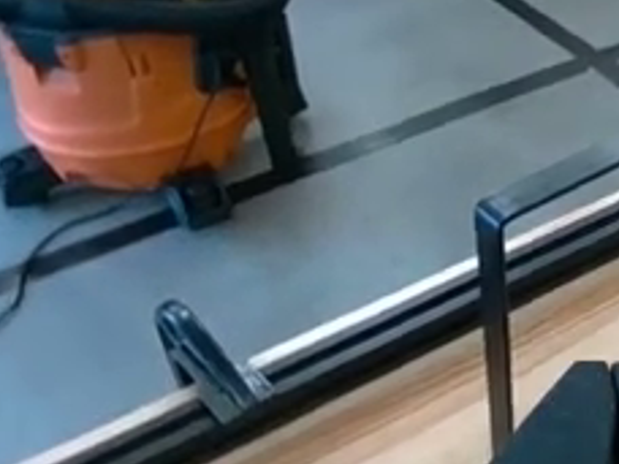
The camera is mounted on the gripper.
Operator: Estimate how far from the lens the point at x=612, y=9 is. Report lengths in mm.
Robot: 2449 millimetres
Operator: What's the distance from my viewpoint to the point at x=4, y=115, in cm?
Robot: 240.9 centimetres
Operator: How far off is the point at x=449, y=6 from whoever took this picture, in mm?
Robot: 2582 millimetres
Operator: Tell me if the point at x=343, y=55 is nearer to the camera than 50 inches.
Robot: no
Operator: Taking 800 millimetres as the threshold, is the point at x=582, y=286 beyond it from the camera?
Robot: no
